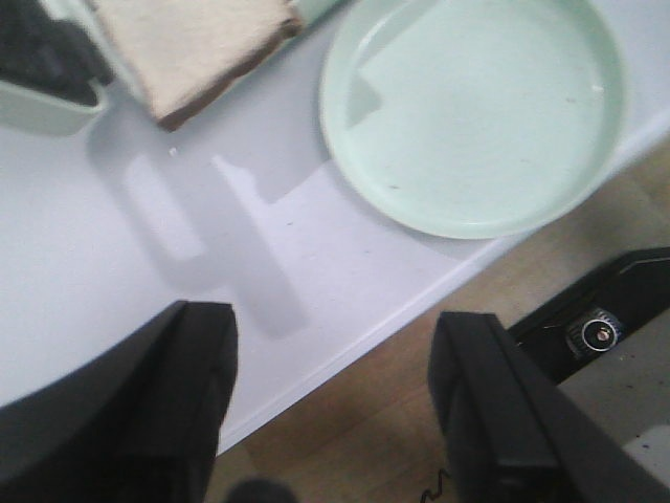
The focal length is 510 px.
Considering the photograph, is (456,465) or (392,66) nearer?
(456,465)

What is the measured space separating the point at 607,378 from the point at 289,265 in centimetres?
61.5

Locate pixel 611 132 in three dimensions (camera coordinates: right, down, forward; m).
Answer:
(0.162, -0.056, 0.304)

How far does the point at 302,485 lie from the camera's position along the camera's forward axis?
42.83 inches

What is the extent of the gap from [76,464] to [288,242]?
292mm

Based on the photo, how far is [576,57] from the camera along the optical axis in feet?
1.06

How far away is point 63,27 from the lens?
1.007ft

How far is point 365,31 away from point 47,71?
0.20m

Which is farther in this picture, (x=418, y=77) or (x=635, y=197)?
(x=635, y=197)

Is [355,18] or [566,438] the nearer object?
[566,438]

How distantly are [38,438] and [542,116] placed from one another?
321 mm

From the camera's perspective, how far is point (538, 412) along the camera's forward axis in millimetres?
80

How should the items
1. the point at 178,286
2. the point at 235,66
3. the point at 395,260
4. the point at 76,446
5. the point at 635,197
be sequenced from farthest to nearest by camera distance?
the point at 635,197 > the point at 178,286 > the point at 395,260 > the point at 235,66 > the point at 76,446

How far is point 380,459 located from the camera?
105.8 centimetres

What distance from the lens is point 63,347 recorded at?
0.39 m

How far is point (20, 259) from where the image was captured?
1.334 feet

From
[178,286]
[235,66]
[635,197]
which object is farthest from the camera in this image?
[635,197]

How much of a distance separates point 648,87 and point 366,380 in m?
0.88

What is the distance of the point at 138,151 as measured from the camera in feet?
1.30

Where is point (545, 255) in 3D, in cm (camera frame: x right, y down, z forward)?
(41.7, 5.3, 102.4)

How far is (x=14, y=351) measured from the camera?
0.40 meters

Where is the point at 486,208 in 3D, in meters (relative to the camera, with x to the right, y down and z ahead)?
(0.094, -0.013, 0.323)

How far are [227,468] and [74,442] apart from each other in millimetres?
1194
